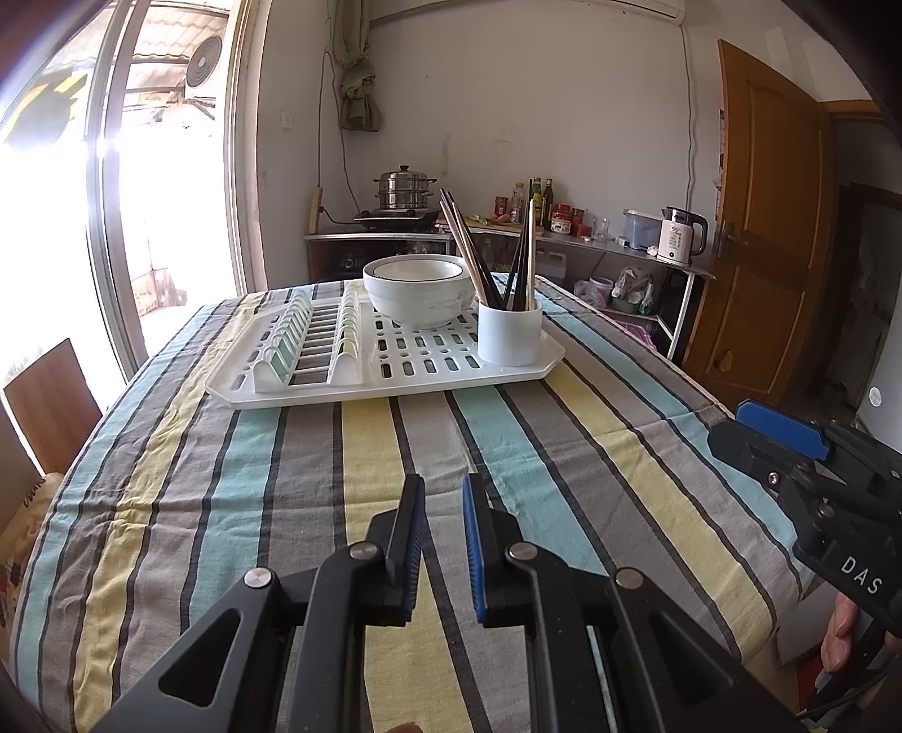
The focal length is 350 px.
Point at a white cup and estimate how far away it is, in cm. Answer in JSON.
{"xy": [508, 334], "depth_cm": 33.8}
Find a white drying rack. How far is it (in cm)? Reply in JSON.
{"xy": [317, 344], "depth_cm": 40.3}
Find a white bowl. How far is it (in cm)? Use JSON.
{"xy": [421, 291], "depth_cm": 38.2}
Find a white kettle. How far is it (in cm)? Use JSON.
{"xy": [677, 233], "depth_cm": 104.4}
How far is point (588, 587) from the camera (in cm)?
6.7
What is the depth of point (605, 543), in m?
0.194
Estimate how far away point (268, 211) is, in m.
1.171
